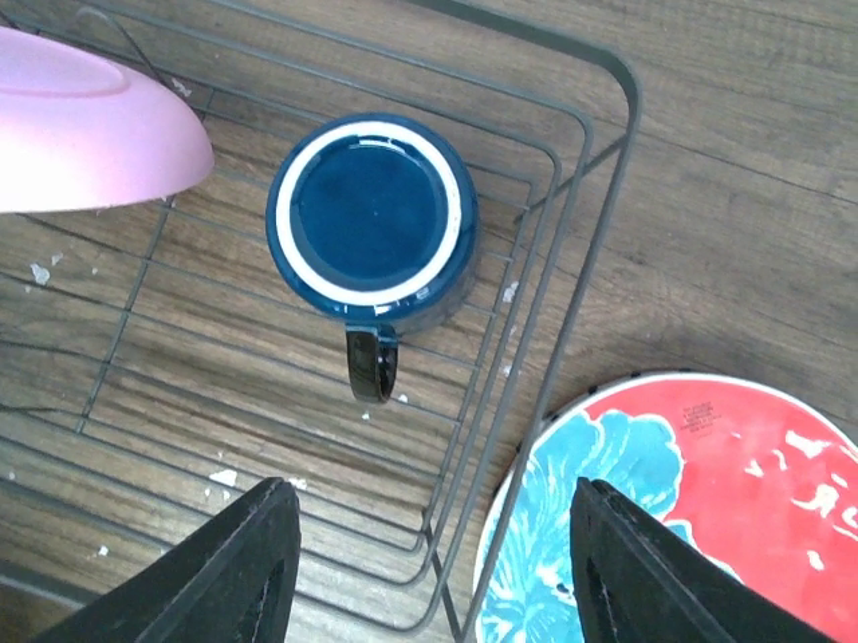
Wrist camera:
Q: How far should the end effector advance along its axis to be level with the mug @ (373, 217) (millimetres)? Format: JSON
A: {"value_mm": 124}
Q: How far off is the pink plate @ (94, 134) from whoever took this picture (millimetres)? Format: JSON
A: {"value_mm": 187}
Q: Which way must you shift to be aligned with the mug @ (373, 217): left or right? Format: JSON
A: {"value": "left"}
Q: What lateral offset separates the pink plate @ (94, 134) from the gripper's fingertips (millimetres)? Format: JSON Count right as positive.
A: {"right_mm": -123}
